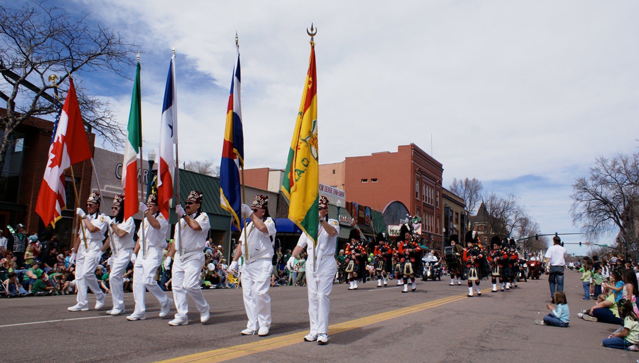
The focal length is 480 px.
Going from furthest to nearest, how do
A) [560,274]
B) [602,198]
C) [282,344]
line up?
[602,198], [560,274], [282,344]

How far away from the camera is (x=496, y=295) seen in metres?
17.3

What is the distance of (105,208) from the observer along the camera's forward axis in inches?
891

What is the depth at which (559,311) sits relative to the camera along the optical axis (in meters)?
9.75

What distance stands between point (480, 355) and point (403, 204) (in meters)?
49.5

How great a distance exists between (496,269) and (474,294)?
3885 millimetres

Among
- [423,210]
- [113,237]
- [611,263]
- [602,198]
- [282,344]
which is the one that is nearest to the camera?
[282,344]

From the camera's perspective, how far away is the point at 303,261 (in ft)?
77.9

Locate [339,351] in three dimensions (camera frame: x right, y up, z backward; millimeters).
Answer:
(268, -2227, -6219)

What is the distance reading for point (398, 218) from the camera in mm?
54344

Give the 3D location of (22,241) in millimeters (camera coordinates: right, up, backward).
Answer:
(-10036, -2038, -16094)

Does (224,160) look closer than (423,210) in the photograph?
Yes

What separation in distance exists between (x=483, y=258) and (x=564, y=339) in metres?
9.65

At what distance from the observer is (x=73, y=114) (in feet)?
33.9

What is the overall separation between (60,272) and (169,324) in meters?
9.40

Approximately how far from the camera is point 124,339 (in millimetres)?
6602

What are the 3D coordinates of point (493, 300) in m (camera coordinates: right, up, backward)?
(5.64, -3.85, -15.41)

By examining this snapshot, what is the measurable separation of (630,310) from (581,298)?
12.9m

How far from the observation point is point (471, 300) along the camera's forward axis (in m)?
14.8

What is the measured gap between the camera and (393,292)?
56.7 ft

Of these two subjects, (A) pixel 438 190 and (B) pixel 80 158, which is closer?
(B) pixel 80 158

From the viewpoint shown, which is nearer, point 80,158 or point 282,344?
point 282,344

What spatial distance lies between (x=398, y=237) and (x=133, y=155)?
1366 centimetres
